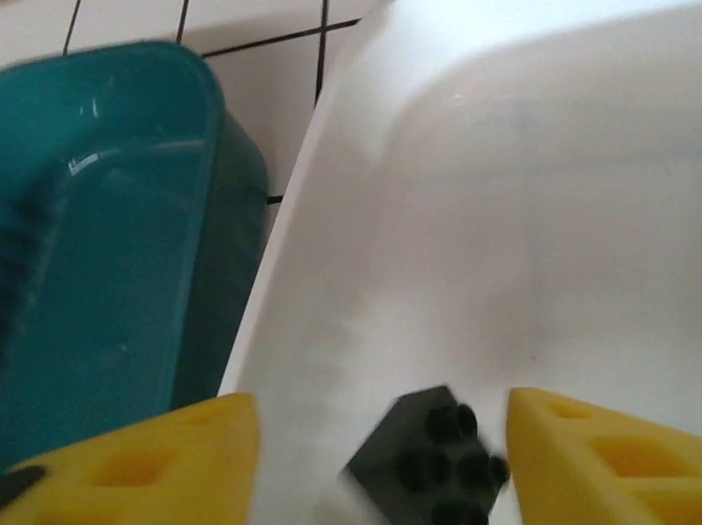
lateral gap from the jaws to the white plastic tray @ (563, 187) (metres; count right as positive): +0.075
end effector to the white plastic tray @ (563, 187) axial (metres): 0.112
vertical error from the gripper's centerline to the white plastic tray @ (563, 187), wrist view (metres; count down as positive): -0.006
